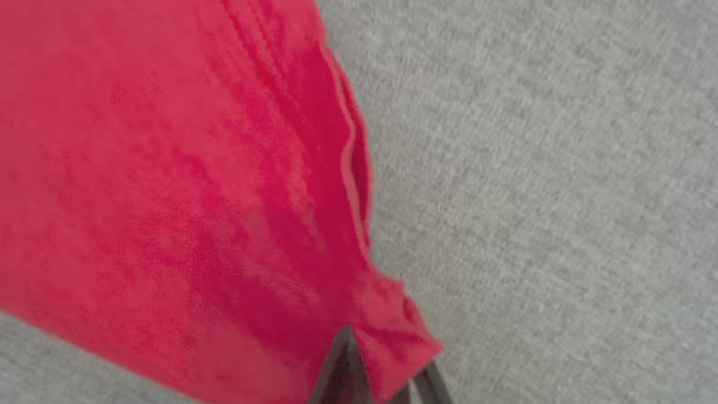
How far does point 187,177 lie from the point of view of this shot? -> Roughly 0.137m.
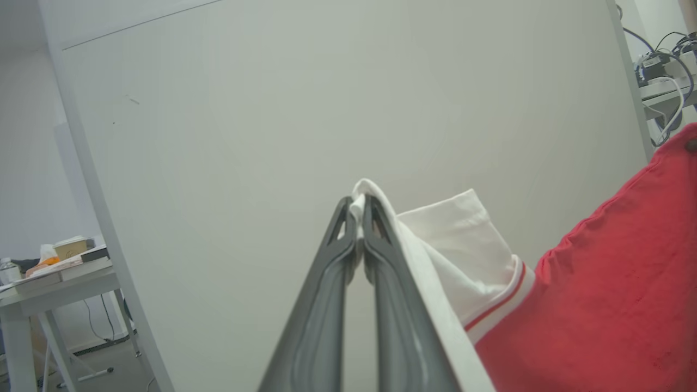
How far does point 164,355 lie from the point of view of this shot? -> Roughly 0.565m.
